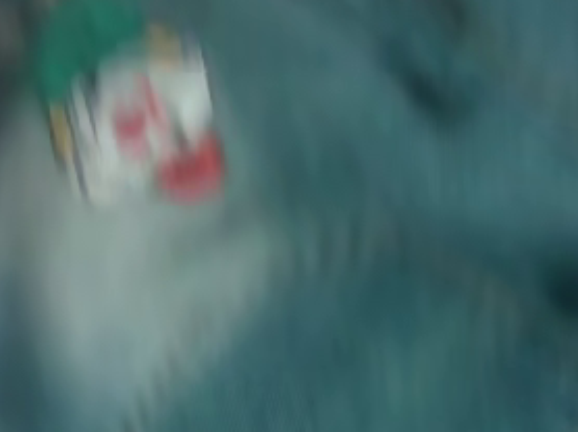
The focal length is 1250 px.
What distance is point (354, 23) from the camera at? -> Looks like 398 millimetres.
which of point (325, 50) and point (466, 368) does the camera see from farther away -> Point (325, 50) is further away.
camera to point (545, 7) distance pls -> Depth: 368 millimetres.
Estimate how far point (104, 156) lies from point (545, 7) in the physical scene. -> approx 160 millimetres
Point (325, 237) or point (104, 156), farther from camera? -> Probably point (104, 156).
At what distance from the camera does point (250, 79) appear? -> I'd estimate 421 millimetres.
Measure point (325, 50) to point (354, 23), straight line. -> Roughly 13 millimetres in a straight line.
